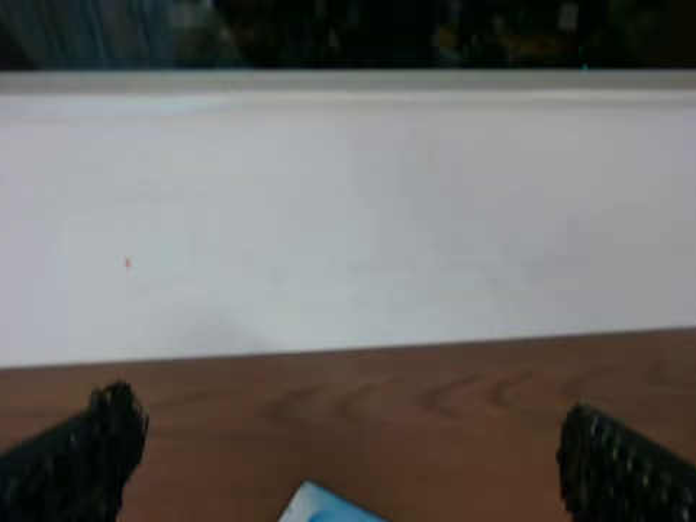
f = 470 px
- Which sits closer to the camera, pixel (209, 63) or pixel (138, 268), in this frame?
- Pixel (209, 63).
